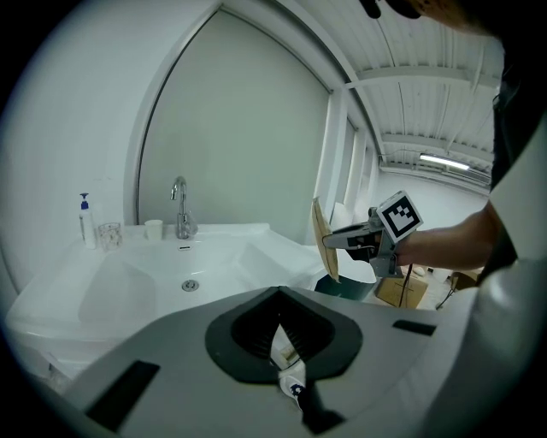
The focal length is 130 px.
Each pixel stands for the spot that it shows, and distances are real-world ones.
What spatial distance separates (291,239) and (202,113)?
4.356ft

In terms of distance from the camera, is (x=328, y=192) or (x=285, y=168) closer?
(x=285, y=168)

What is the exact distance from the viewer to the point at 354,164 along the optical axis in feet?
6.700

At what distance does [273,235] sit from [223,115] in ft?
2.646

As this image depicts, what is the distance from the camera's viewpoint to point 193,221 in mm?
465

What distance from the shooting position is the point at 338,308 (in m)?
0.067

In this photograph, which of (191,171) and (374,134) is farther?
(374,134)

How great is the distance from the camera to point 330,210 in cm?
152.3

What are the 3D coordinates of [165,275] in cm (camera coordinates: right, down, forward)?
(-43.6, 21.6, 39.9)

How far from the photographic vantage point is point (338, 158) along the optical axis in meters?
1.375

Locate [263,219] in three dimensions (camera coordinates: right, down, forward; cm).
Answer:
(-9.3, -1.8, 106.3)

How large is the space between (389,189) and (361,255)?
4572mm

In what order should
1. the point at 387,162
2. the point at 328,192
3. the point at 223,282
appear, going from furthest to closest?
the point at 387,162 → the point at 328,192 → the point at 223,282

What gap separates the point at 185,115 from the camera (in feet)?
1.616

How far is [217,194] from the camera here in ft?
2.483

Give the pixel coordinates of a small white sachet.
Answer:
(293,376)

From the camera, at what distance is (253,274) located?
0.546m

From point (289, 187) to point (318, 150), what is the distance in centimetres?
65.3
